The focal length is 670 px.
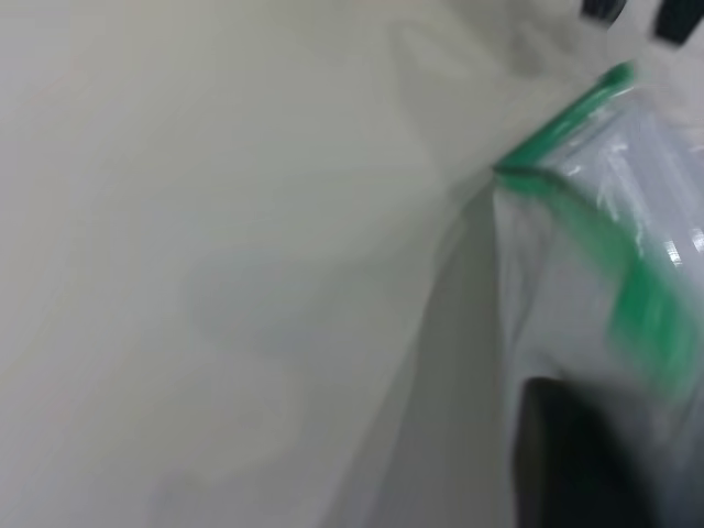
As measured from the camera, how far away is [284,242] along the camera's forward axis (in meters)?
0.243

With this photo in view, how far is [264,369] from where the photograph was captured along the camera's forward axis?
0.692 feet

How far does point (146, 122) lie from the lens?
0.260 m

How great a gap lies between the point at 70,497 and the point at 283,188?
0.129 m

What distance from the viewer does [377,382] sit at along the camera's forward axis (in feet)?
0.722

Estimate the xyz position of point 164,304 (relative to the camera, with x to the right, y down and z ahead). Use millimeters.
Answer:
(-62, 10, 217)

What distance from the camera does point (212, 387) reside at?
0.668 ft

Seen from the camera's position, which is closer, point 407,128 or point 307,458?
point 307,458

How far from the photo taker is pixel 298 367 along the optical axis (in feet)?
0.703

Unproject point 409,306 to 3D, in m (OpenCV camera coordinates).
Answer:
(0.018, 0.012, 0.241)

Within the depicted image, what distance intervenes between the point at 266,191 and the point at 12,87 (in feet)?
0.336

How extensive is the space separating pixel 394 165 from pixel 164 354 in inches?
4.89

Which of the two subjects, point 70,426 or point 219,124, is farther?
point 219,124

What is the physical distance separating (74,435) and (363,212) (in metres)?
0.128

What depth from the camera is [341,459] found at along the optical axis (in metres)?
0.202

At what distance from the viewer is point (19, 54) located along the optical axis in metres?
0.265

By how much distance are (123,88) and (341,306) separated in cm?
12.5

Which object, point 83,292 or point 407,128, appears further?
point 407,128

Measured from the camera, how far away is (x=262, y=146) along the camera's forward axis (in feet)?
0.876

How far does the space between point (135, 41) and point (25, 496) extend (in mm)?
190

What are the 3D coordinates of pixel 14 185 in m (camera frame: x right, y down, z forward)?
(-0.116, -0.029, 0.229)
